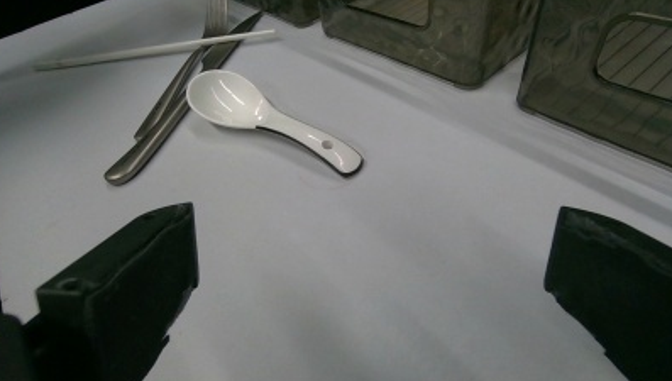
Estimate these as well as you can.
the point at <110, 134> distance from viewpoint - 10.3 inches
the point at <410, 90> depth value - 9.2 inches
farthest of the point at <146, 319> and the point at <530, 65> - the point at <530, 65>
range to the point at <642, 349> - 2.6 inches
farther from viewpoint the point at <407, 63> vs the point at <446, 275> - the point at <407, 63>
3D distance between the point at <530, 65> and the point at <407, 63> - 3.3 inches
